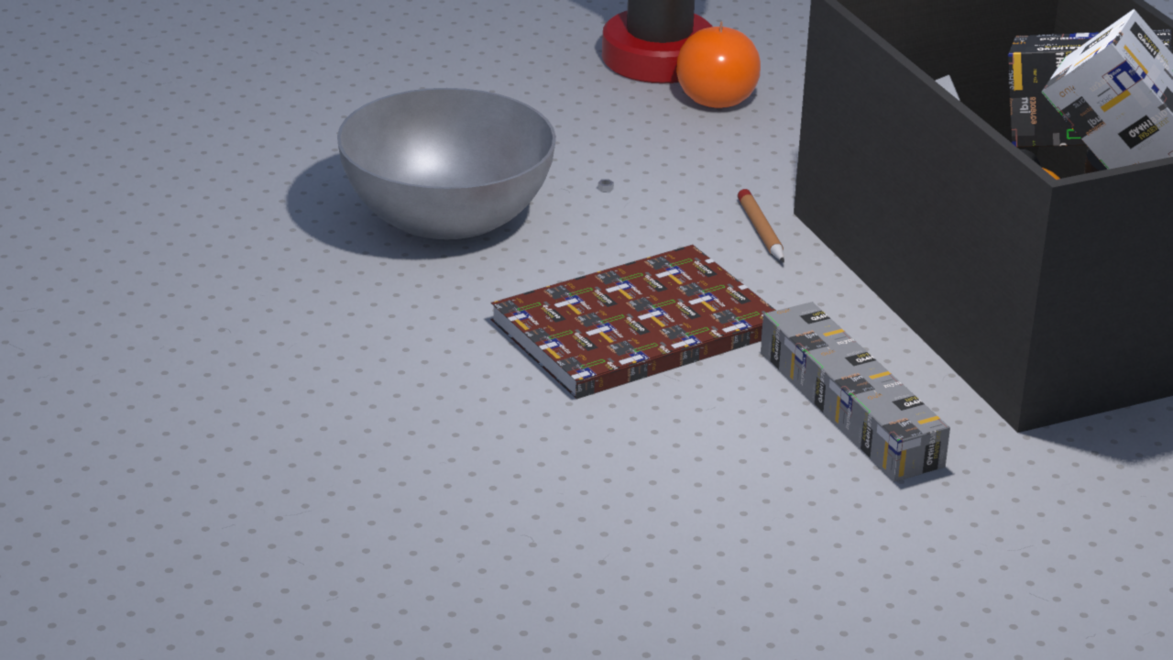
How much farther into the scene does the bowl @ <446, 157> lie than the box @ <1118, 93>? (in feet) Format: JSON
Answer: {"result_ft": 1.2}
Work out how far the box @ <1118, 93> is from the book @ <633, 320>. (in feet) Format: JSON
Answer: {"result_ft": 1.4}
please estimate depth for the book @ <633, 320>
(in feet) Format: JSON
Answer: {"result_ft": 6.8}
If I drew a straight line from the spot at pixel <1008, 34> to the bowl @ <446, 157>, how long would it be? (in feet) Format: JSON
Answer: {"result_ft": 1.7}
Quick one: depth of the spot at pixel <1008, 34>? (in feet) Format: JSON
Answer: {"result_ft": 7.4}
